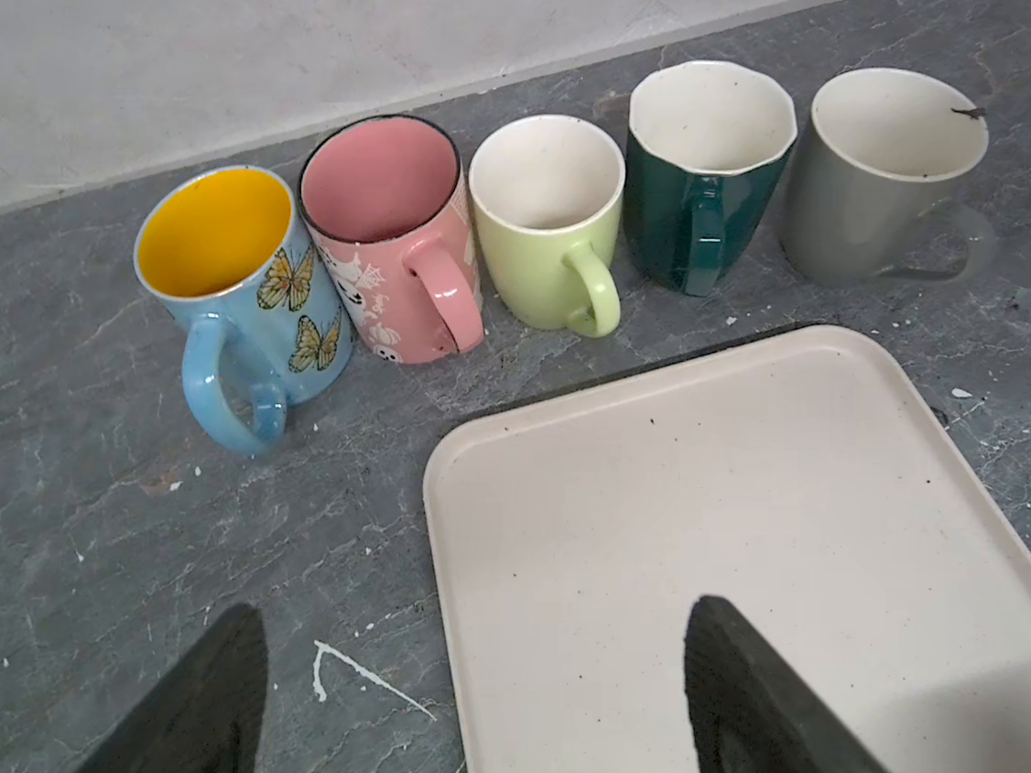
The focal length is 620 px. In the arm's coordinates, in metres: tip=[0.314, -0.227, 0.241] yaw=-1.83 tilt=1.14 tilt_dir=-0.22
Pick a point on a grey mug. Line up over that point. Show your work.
Grey mug: pixel (893, 141)
Where the gripper would land: (523, 758)
Error right in the picture ≈ 0.219 m
Error up in the picture ≈ 0.252 m
Picture right, in the arm's axes = (cos(yaw), sin(yaw)) = (cos(-1.83), sin(-1.83)) = (-0.256, -0.967)
Picture up, in the arm's axes = (-sin(yaw), cos(yaw)) = (0.967, -0.256)
Move = error right × picture right + error up × picture up = 0.219 × (-0.256, -0.967) + 0.252 × (0.967, -0.256) = (0.188, -0.276) m
New position = tip + move = (0.314, -0.227) + (0.188, -0.276) = (0.502, -0.503) m
Distance to move = √(0.188² + (-0.276)²) = 0.334 m
Lined up to begin with (within 0.02 m)? 0.334 ≥ 0.02, so no
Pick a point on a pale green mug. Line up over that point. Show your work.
Pale green mug: pixel (545, 171)
Where the gripper would land: (523, 758)
Error right in the picture ≈ 0.029 m
Error up in the picture ≈ 0.261 m
Picture right, in the arm's axes = (cos(yaw), sin(yaw)) = (cos(-1.83), sin(-1.83)) = (-0.256, -0.967)
Picture up, in the arm's axes = (-sin(yaw), cos(yaw)) = (0.967, -0.256)
Move = error right × picture right + error up × picture up = 0.029 × (-0.256, -0.967) + 0.261 × (0.967, -0.256) = (0.245, -0.095) m
New position = tip + move = (0.314, -0.227) + (0.245, -0.095) = (0.559, -0.322) m
Distance to move = √(0.245² + (-0.095)²) = 0.263 m
Lined up to begin with (within 0.02 m)? 0.263 ≥ 0.02, so no
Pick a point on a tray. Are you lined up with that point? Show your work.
Tray: pixel (765, 476)
Where the gripper would land: (523, 758)
Error right in the picture ≈ 0.133 m
Error up in the picture ≈ 0.113 m
Picture right, in the arm's axes = (cos(yaw), sin(yaw)) = (cos(-1.83), sin(-1.83)) = (-0.256, -0.967)
Picture up, in the arm's axes = (-sin(yaw), cos(yaw)) = (0.967, -0.256)
Move = error right × picture right + error up × picture up = 0.133 × (-0.256, -0.967) + 0.113 × (0.967, -0.256) = (0.075, -0.158) m
New position = tip + move = (0.314, -0.227) + (0.075, -0.158) = (0.389, -0.385) m
Distance to move = √(0.075² + (-0.158)²) = 0.175 m
Lined up (within 0.02 m)? 0.175 ≥ 0.02, so no
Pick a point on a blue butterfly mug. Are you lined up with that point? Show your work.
Blue butterfly mug: pixel (246, 342)
Where the gripper would land: (523, 758)
Error right in the picture ≈ -0.130 m
Error up in the picture ≈ 0.160 m
Picture right, in the arm's axes = (cos(yaw), sin(yaw)) = (cos(-1.83), sin(-1.83)) = (-0.256, -0.967)
Picture up, in the arm's axes = (-sin(yaw), cos(yaw)) = (0.967, -0.256)
Move = error right × picture right + error up × picture up = -0.130 × (-0.256, -0.967) + 0.160 × (0.967, -0.256) = (0.188, 0.085) m
New position = tip + move = (0.314, -0.227) + (0.188, 0.085) = (0.502, -0.142) m
Distance to move = √(0.188² + 0.085²) = 0.206 m
Lined up (within 0.02 m)? 0.206 ≥ 0.02, so no
